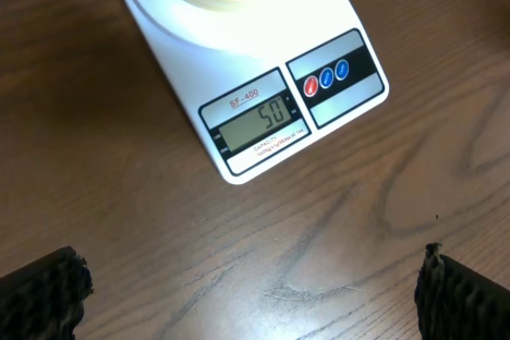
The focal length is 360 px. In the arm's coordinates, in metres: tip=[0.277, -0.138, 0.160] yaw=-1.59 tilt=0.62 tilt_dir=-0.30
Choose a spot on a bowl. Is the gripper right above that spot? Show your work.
Bowl: at (213, 1)
Where the gripper would land: (209, 226)
Error right in the picture ≈ -0.008 m
Error up in the picture ≈ 0.131 m
Picture right, in the arm's axes = (cos(yaw), sin(yaw)) = (cos(-1.59), sin(-1.59)) = (-0.019, -1.000)
Picture up, in the arm's axes = (-sin(yaw), cos(yaw)) = (1.000, -0.019)
Move = error right · picture right + error up · picture up = -0.008 · (-0.019, -1.000) + 0.131 · (1.000, -0.019) = (0.131, 0.006) m
New position = tip + move = (0.277, -0.138) + (0.131, 0.006) = (0.408, -0.132) m
Distance to move = √(0.131² + 0.006²) = 0.131 m
Lined up (within 0.02 m)? 0.131 ≥ 0.02, so no
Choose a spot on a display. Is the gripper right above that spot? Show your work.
Display: at (268, 114)
Where the gripper would land: (209, 226)
Error right in the picture ≈ 0.038 m
Error up in the picture ≈ 0.081 m
Picture right, in the arm's axes = (cos(yaw), sin(yaw)) = (cos(-1.59), sin(-1.59)) = (-0.019, -1.000)
Picture up, in the arm's axes = (-sin(yaw), cos(yaw)) = (1.000, -0.019)
Move = error right · picture right + error up · picture up = 0.038 · (-0.019, -1.000) + 0.081 · (1.000, -0.019) = (0.080, -0.040) m
New position = tip + move = (0.277, -0.138) + (0.080, -0.040) = (0.357, -0.178) m
Distance to move = √(0.080² + (-0.040)²) = 0.089 m
Lined up (within 0.02 m)? 0.089 ≥ 0.02, so no
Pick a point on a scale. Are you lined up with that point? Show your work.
Scale: at (272, 71)
Where the gripper would land: (209, 226)
Error right in the picture ≈ 0.040 m
Error up in the picture ≈ 0.112 m
Picture right, in the arm's axes = (cos(yaw), sin(yaw)) = (cos(-1.59), sin(-1.59)) = (-0.019, -1.000)
Picture up, in the arm's axes = (-sin(yaw), cos(yaw)) = (1.000, -0.019)
Move = error right · picture right + error up · picture up = 0.040 · (-0.019, -1.000) + 0.112 · (1.000, -0.019) = (0.111, -0.042) m
New position = tip + move = (0.277, -0.138) + (0.111, -0.042) = (0.388, -0.180) m
Distance to move = √(0.111² + (-0.042)²) = 0.119 m
Lined up (within 0.02 m)? 0.119 ≥ 0.02, so no
